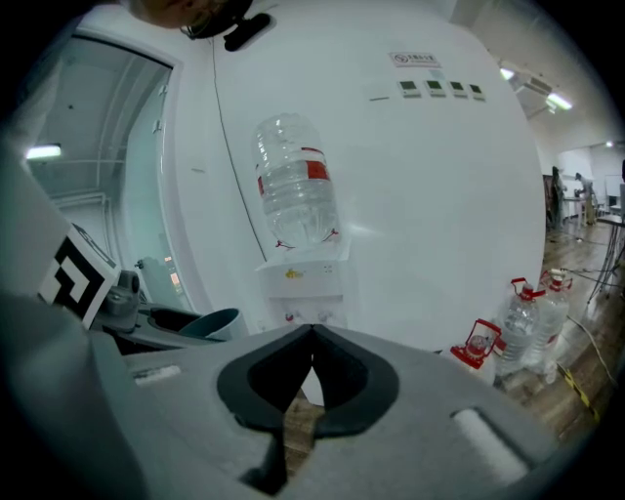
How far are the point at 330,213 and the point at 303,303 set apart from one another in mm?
302

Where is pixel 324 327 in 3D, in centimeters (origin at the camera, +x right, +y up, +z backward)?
(0.8, -5.5, -9.7)

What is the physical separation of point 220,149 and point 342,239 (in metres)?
0.857

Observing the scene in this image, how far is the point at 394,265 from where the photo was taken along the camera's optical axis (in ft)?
1.965

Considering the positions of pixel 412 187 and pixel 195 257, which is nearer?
pixel 412 187

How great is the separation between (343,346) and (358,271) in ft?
2.009

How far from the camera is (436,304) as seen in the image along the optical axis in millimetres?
569

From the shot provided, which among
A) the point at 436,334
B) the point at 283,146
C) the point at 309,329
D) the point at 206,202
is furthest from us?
the point at 206,202

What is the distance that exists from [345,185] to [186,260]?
0.845m

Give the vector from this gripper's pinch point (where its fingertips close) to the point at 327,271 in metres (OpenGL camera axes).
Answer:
(0.044, -0.006, -0.272)

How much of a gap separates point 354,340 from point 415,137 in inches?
29.56

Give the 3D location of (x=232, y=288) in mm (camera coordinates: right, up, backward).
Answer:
(-509, -248, -848)

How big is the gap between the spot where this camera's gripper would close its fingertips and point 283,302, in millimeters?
386

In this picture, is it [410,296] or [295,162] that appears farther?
[410,296]

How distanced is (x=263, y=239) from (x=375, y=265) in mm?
555

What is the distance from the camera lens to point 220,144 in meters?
0.667

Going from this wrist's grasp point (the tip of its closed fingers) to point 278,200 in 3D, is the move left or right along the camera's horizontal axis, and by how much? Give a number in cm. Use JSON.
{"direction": "left", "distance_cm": 9.8}

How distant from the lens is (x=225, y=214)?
76.2cm

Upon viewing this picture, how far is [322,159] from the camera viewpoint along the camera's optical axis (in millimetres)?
436

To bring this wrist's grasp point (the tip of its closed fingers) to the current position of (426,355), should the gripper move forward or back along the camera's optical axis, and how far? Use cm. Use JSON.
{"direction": "back", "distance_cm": 5.4}

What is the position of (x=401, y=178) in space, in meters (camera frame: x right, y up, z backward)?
(0.358, 0.289, -0.512)

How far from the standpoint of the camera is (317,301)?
43.8 cm

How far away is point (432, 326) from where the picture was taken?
0.594 metres

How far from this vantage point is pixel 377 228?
0.587 meters

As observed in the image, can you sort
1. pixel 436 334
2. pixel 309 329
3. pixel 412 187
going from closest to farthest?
pixel 309 329 < pixel 412 187 < pixel 436 334

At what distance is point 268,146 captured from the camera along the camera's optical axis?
0.401m

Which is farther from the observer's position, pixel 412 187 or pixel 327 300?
pixel 412 187
